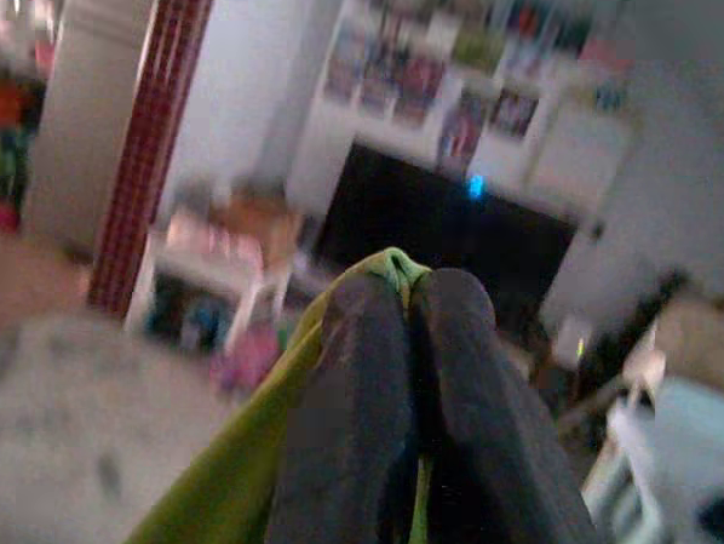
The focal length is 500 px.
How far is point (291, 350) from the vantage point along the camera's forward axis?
0.096 m

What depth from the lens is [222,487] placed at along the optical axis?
8.0 centimetres

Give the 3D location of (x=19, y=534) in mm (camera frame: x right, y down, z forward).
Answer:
(-639, 491, 914)

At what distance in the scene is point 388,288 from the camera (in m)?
0.084

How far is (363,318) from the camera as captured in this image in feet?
0.235

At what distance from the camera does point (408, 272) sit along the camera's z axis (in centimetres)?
9.6

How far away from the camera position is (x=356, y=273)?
9.0 cm

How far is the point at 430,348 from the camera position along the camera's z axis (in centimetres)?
7.0

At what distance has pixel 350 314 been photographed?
7.4 cm

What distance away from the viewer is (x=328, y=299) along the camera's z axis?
0.085m
